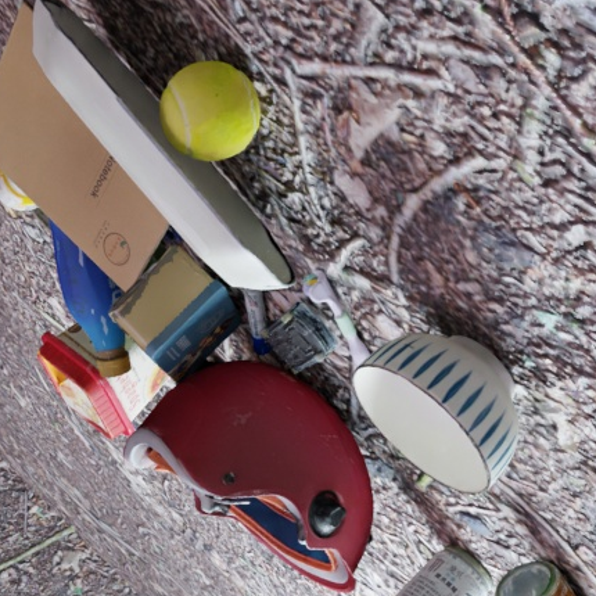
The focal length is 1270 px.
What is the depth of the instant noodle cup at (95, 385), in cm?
134.1
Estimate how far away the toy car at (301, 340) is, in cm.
102.5
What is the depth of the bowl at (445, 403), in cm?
84.8
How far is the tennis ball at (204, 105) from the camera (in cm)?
82.8
